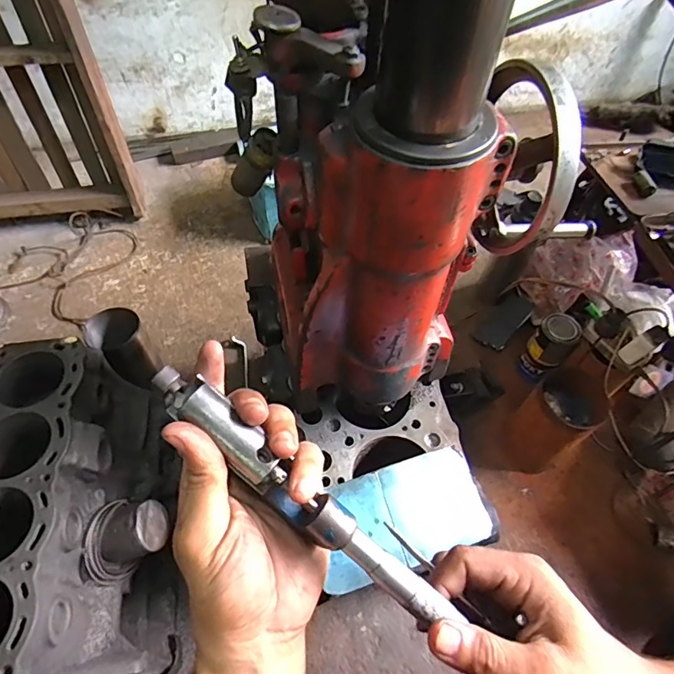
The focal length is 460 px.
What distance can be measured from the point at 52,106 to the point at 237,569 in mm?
1163

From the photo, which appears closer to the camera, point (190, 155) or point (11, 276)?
point (11, 276)

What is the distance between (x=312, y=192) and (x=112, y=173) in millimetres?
996

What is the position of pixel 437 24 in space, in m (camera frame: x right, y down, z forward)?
(0.049, -0.152, 0.225)

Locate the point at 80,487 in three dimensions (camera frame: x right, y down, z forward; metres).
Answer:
(-0.327, 0.192, 0.589)

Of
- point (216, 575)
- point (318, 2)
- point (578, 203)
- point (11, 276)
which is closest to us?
point (216, 575)

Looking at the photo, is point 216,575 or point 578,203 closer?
point 216,575

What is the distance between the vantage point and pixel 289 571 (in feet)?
0.809

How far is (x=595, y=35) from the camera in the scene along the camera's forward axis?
1.422 meters

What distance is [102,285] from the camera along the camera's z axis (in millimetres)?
1047

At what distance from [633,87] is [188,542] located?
1941mm

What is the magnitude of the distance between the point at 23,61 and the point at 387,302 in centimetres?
97.6

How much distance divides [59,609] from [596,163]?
0.995 metres

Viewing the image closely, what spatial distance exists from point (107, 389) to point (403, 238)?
23.01 inches

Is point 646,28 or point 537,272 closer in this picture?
point 537,272

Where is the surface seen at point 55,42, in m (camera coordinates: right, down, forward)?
(-0.557, -0.582, 0.914)

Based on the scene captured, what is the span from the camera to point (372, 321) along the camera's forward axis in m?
0.394

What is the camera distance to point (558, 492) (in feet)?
2.653

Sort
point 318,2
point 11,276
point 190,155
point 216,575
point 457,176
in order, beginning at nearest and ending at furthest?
point 216,575 < point 457,176 < point 318,2 < point 11,276 < point 190,155

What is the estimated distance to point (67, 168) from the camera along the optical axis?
1.109 m

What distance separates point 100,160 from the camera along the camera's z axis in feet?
3.640

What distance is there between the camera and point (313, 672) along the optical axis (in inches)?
26.17

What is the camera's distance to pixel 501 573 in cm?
26.3
